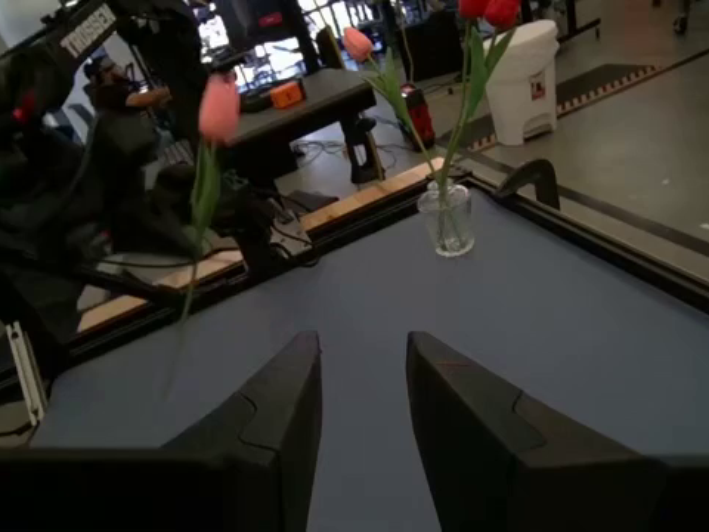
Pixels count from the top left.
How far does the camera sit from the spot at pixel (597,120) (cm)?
About 300.8 cm.

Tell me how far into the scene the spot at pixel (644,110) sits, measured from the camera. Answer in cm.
About 291.1 cm.

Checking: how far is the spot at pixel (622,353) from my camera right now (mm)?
About 454 mm.

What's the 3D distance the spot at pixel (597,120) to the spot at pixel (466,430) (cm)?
About 339.7 cm.

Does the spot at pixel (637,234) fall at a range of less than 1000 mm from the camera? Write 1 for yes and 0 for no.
0

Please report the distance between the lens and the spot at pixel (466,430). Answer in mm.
About 74 mm.

